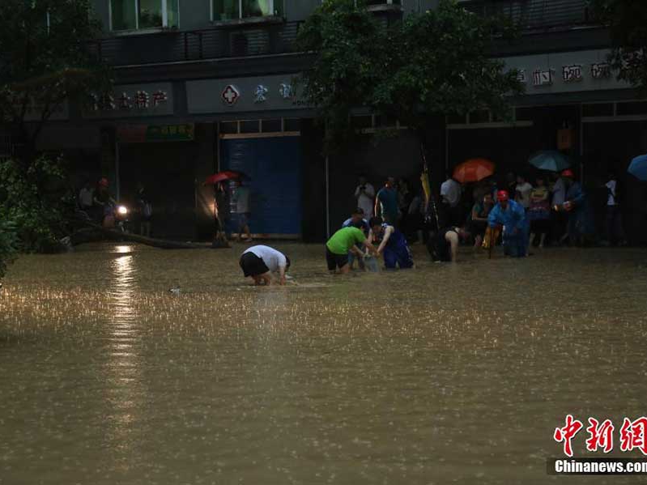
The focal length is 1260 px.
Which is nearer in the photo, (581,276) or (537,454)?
(537,454)

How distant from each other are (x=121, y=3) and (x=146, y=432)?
26.9 metres

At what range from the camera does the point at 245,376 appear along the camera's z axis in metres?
8.77

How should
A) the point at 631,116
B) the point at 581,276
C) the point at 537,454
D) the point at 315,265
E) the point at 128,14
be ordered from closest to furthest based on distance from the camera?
the point at 537,454 → the point at 581,276 → the point at 315,265 → the point at 631,116 → the point at 128,14

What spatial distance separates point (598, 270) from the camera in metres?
19.2

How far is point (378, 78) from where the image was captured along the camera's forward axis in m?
24.7

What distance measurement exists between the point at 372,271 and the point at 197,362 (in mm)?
10482

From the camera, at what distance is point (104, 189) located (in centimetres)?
3152

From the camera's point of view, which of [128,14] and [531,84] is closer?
[531,84]

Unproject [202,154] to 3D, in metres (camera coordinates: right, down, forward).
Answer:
(-3.10, -2.27, 32.38)

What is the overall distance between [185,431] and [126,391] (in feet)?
4.62

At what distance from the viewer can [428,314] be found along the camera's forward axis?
1291cm

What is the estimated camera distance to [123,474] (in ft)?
19.4

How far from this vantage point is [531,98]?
2658 cm

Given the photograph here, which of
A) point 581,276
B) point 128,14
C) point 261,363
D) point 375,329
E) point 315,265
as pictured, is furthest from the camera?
point 128,14

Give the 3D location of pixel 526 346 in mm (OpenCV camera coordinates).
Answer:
(1639, 843, 10171)

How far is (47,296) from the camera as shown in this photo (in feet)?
51.6

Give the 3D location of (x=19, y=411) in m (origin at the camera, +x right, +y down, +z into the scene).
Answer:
(-1.83, 1.02, 7.57)

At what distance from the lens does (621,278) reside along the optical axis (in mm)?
17577

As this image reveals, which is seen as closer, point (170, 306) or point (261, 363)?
point (261, 363)

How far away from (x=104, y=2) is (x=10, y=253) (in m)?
22.2

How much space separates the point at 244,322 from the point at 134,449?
5927mm

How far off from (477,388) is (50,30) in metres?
24.0
